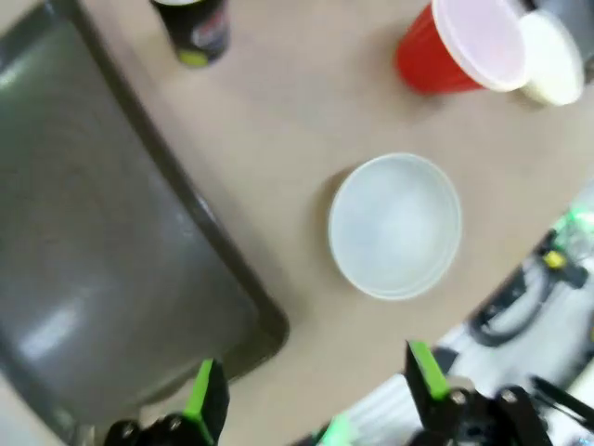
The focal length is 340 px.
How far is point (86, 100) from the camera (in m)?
0.23
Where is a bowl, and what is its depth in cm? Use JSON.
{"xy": [394, 222], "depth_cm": 29.7}
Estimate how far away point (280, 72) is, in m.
0.27
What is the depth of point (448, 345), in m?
0.50
